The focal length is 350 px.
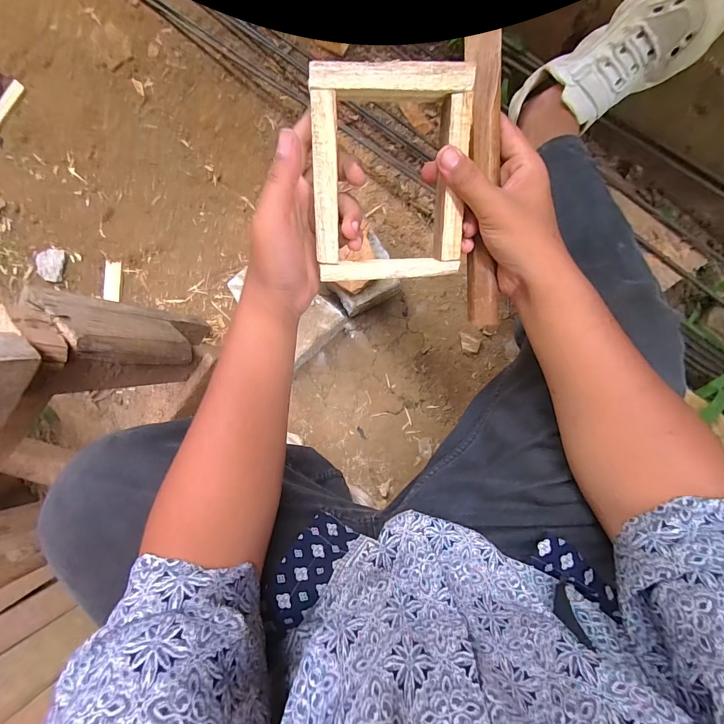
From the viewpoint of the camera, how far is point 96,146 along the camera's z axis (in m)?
0.820

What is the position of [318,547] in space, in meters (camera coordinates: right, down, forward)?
(-0.041, 0.174, 0.329)

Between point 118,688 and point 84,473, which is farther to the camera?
point 84,473

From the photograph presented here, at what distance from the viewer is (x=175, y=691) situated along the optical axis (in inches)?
6.77

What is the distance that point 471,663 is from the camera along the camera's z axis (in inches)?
8.58

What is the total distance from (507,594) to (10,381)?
0.474m

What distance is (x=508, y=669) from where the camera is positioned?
23.3cm

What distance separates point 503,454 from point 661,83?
1.933 ft

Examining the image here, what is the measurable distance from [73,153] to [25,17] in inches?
13.56

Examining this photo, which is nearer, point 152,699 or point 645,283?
point 152,699

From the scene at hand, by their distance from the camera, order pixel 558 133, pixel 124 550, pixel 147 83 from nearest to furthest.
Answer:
pixel 124 550 → pixel 558 133 → pixel 147 83

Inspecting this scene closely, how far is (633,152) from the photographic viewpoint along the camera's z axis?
661mm

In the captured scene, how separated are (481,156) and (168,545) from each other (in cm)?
38.4

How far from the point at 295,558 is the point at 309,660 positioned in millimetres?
93

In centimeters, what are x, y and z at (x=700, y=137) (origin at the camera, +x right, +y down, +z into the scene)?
(51.1, -33.8, 52.8)

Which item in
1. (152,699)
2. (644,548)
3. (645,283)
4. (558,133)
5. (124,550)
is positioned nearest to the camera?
(152,699)

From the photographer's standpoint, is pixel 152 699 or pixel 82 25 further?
pixel 82 25

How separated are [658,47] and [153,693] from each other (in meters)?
0.778

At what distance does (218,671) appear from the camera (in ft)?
0.639

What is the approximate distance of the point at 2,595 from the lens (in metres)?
0.594

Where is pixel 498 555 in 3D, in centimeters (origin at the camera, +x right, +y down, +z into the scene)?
(11.8, 16.6, 30.0)

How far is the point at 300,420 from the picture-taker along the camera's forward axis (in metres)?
0.717

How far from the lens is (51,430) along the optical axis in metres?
0.827
